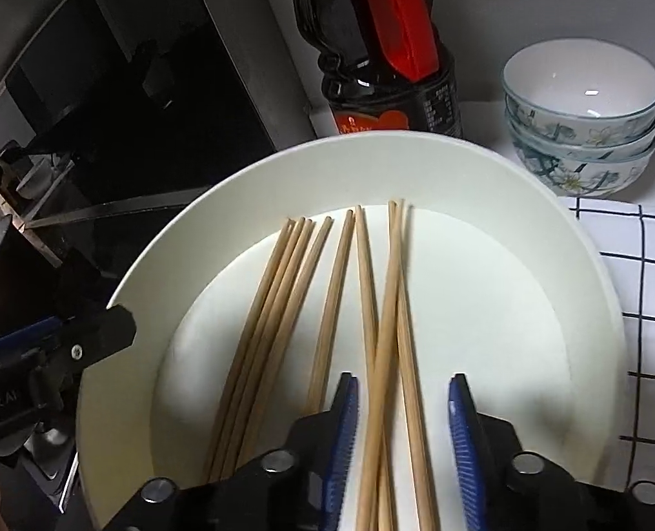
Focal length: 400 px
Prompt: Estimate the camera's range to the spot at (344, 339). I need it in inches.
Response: approx. 8.9 inches

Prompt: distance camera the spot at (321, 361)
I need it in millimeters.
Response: approx. 221 millimeters

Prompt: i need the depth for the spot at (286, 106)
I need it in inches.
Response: approx. 14.6 inches

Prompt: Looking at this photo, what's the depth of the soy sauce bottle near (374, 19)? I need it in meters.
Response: approx. 0.224 meters

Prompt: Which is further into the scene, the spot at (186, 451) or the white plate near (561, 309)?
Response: the spot at (186, 451)

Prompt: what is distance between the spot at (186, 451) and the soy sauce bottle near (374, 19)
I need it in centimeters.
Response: approx. 29.6 centimeters

